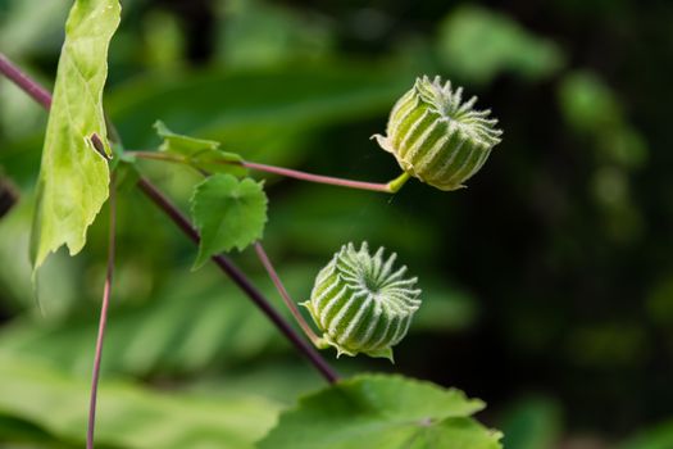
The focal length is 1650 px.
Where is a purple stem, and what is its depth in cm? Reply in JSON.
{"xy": [240, 280], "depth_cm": 30.3}
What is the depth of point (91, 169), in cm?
27.9
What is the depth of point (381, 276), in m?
0.28
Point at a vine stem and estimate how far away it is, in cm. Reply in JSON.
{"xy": [286, 172], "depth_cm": 28.9}
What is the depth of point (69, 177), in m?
0.29
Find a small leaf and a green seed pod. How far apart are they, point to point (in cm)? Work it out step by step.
Small leaf: pixel (227, 214), depth ~ 29.0 cm
Green seed pod: pixel (439, 134), depth ~ 27.3 cm
Gap across the image ~ 3.8 cm
Depth gap = 29.0 - 27.3 = 1.7 cm
Straight-line distance = sqrt(gap across the image**2 + depth gap**2) = sqrt(3.8**2 + 1.7**2) = 4.2 cm
